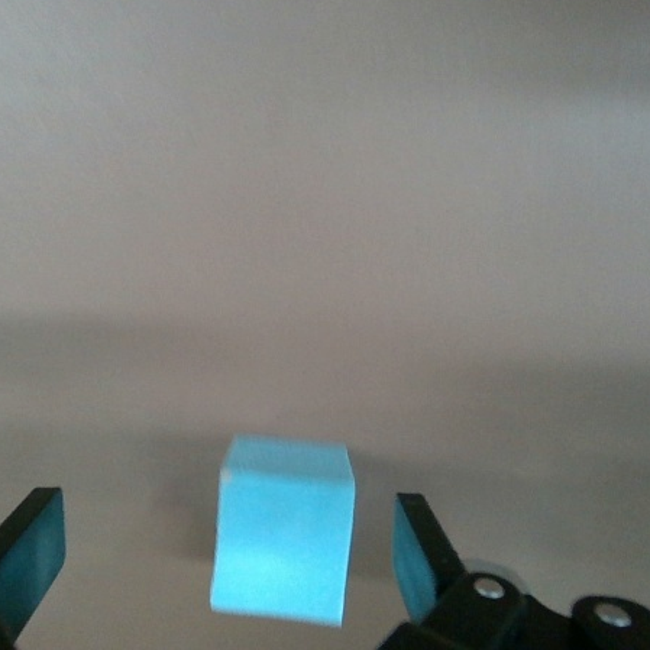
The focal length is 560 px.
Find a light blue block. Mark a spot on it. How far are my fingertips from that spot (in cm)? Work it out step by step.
Where the fingertips would meet: pixel (229, 520), depth ≈ 16.4 cm
Light blue block: pixel (284, 527), depth ≈ 23.3 cm
Forward = object depth - fingertip depth = 23.3 - 16.4 = 6.9 cm
Right of the fingertips ≈ 1.8 cm
Down from the fingertips ≈ 2.9 cm
Distance = √(forward² + right² + down²) = √(6.9² + 1.8² + 2.9²) = 7.7 cm
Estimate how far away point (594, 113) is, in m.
0.250
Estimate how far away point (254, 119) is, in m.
0.264
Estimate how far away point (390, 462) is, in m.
0.287
